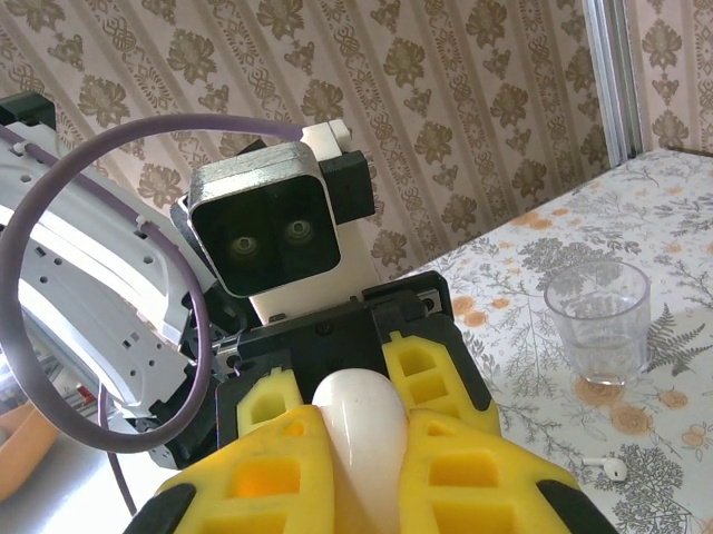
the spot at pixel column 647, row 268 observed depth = 0.50 m.
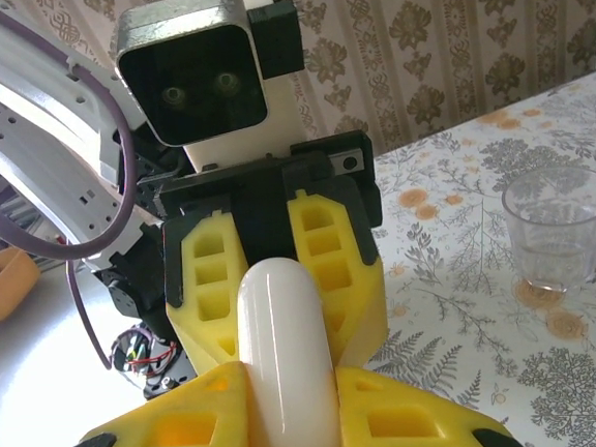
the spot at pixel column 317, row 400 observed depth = 0.08 m.
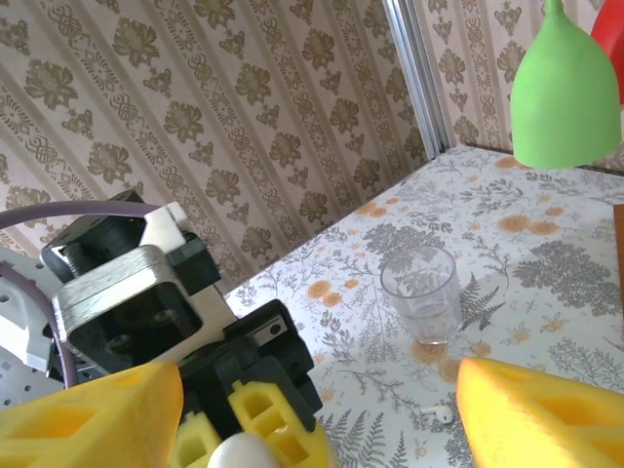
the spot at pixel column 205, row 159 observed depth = 0.69 m.
